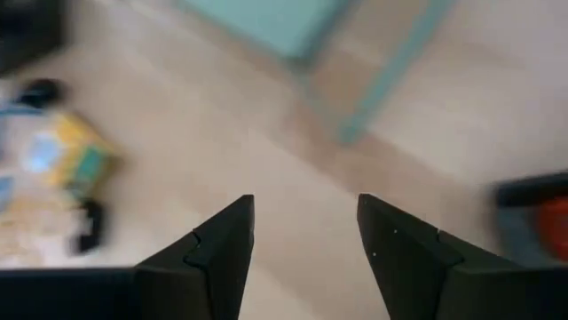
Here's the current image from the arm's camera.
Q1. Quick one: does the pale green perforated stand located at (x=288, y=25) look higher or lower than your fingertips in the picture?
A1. Higher.

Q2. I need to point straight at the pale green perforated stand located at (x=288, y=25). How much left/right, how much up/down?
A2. Left by 0.6 centimetres; up by 7.7 centimetres.

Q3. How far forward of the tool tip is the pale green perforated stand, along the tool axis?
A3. Approx. 19.0 centimetres.

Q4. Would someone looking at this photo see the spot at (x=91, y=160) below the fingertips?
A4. No.

